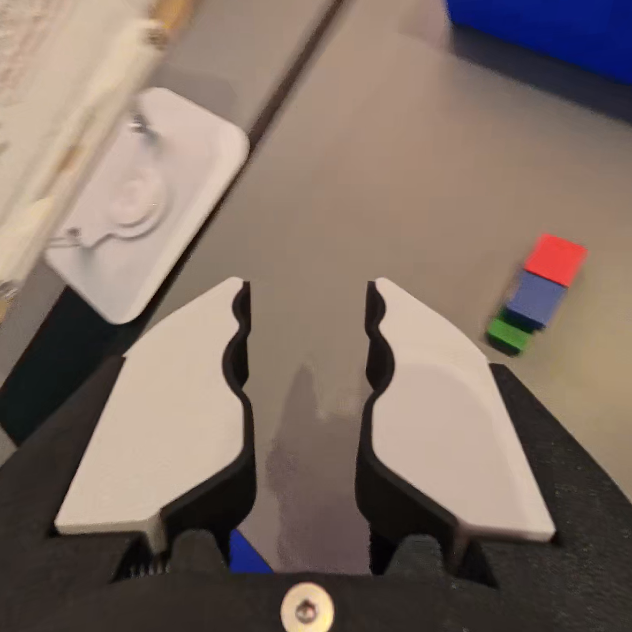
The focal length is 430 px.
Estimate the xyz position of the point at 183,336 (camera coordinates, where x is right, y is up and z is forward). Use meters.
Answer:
(-0.031, -0.005, 0.100)

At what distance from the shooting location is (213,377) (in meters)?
0.088

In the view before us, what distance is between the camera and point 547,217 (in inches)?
12.08

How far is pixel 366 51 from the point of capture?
381 mm

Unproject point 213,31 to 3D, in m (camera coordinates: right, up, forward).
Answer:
(-0.108, 0.300, 0.450)

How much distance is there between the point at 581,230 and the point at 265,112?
0.291 meters

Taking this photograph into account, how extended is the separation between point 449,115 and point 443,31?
0.079 meters

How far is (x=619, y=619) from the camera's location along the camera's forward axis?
0.054m

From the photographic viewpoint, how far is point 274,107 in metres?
0.408

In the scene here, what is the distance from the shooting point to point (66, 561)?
58mm

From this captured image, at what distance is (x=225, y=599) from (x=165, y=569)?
20 mm

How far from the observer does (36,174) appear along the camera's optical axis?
27.4cm

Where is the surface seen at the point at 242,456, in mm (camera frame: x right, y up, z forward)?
(-12, -23, 72)

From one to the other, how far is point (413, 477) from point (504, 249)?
281mm

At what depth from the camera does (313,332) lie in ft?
1.152

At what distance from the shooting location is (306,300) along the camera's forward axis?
1.175 ft
